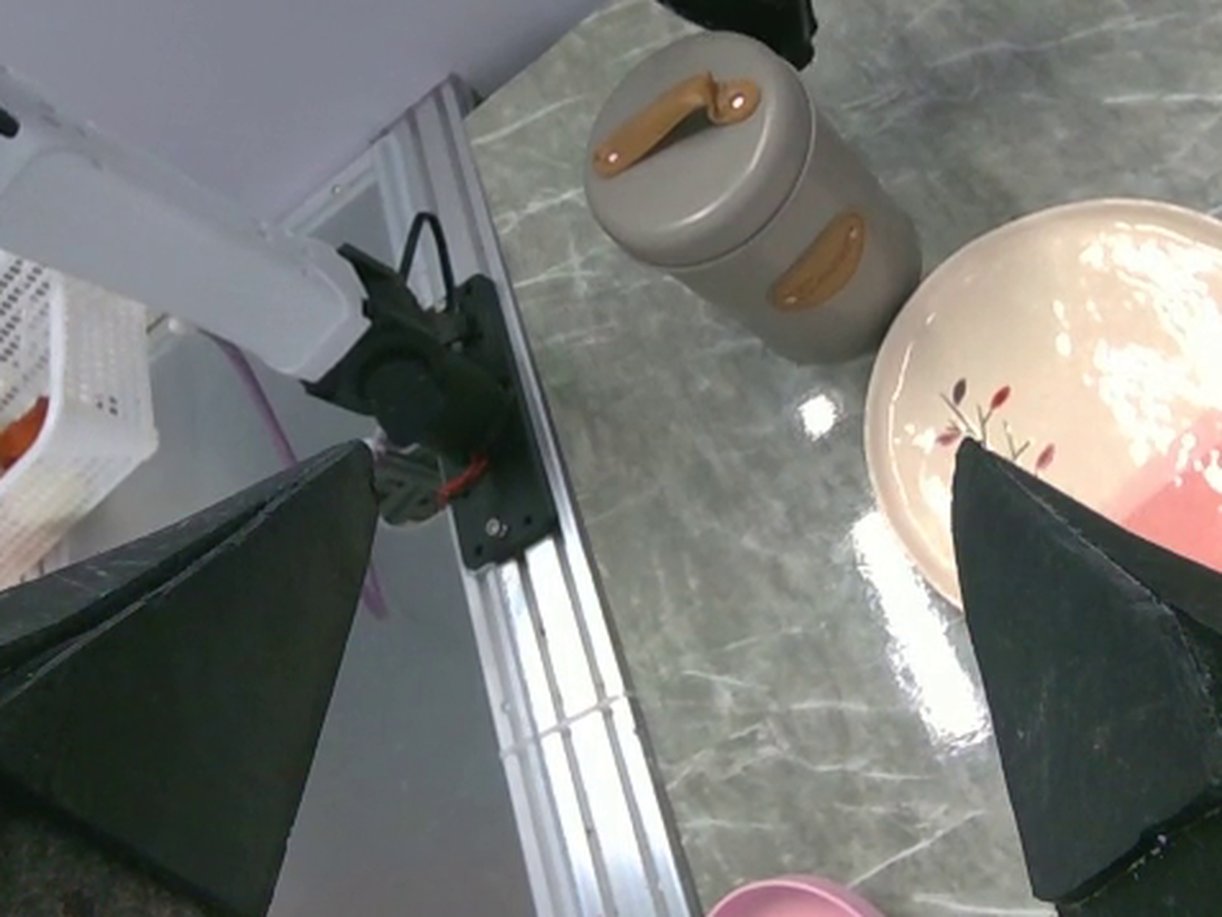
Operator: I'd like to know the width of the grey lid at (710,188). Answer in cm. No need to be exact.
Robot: 10 centimeters
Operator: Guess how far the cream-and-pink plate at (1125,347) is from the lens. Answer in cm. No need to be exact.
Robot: 46 centimeters
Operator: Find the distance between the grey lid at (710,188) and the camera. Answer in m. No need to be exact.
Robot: 0.41 meters
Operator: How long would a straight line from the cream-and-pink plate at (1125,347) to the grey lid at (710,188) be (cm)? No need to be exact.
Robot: 21 centimeters
